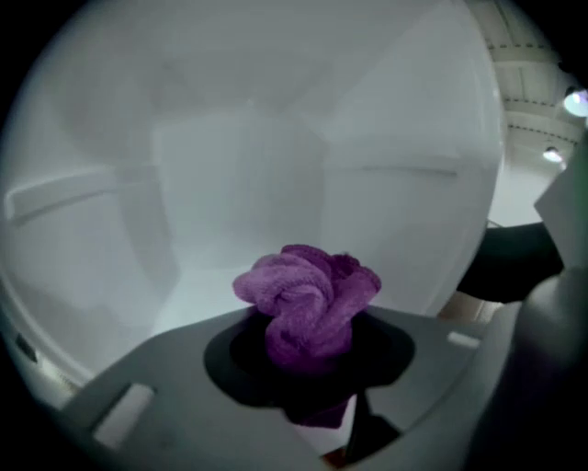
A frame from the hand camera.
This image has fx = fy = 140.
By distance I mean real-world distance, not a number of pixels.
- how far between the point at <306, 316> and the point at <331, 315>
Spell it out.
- fifteen millimetres
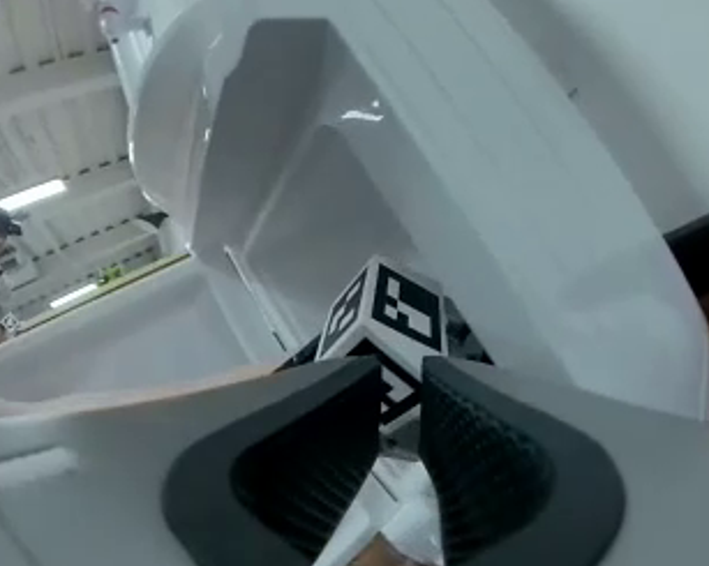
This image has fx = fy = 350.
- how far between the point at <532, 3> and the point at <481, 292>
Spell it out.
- four hundred nine millimetres
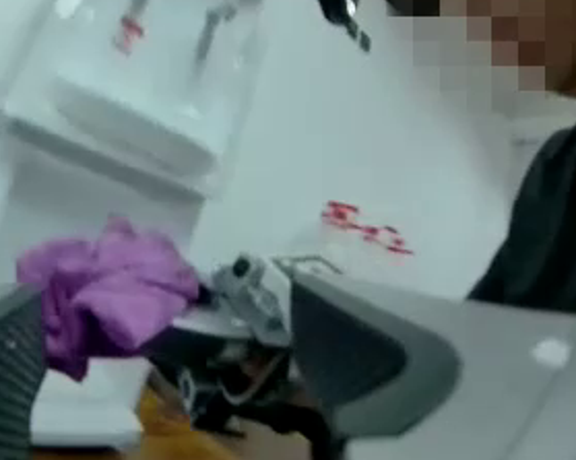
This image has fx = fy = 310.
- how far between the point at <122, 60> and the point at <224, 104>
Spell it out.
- one hundred fifty-seven millimetres
